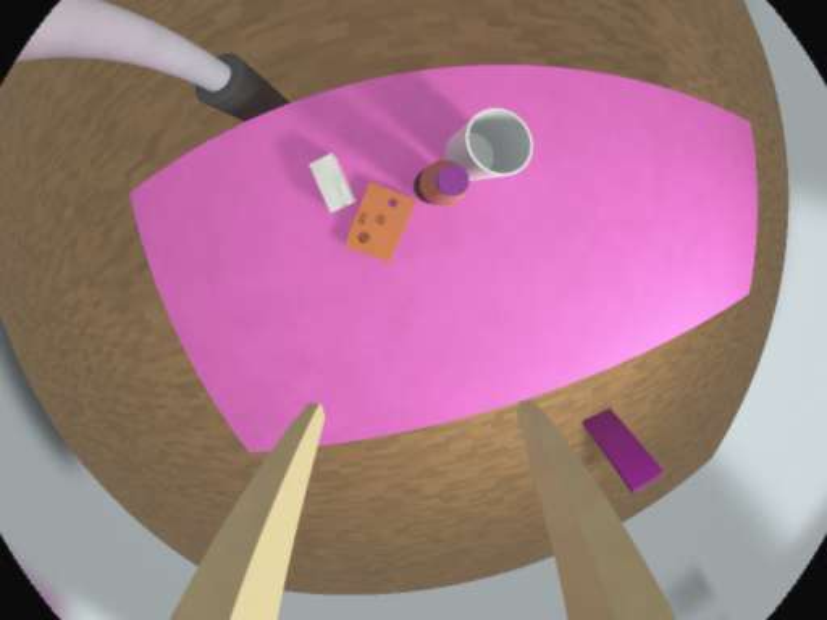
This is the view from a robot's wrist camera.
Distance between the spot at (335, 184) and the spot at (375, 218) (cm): 7.4
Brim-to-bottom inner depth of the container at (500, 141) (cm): 11.5
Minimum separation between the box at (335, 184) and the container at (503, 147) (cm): 13.8
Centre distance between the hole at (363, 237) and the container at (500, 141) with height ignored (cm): 19.2
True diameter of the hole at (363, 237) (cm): 1.6
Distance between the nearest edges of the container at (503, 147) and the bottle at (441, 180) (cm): 1.0
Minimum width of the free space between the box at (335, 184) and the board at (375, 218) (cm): 0.8
